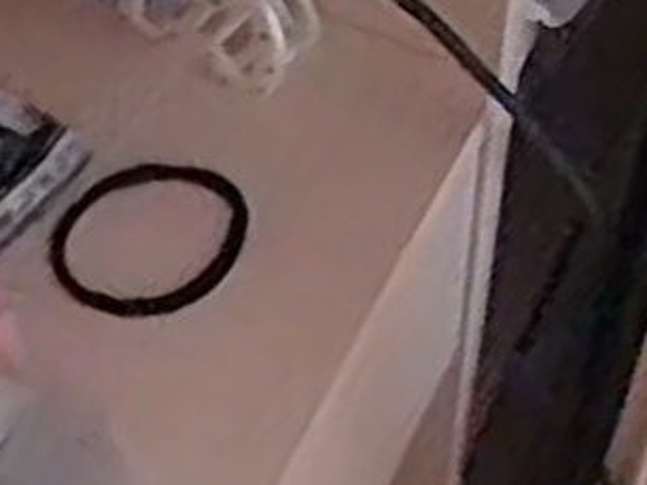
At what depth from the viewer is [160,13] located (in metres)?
0.481

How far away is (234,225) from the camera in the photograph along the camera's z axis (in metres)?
0.455

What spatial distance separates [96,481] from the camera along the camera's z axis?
39.4 cm

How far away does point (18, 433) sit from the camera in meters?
0.390

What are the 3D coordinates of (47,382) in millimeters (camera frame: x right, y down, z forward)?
(-70, 35, 401)

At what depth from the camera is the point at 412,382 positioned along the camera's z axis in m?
0.629

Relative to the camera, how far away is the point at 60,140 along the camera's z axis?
0.459 meters

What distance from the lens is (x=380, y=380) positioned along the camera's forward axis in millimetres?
631

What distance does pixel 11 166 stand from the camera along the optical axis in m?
0.456

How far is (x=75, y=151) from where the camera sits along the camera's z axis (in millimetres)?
461
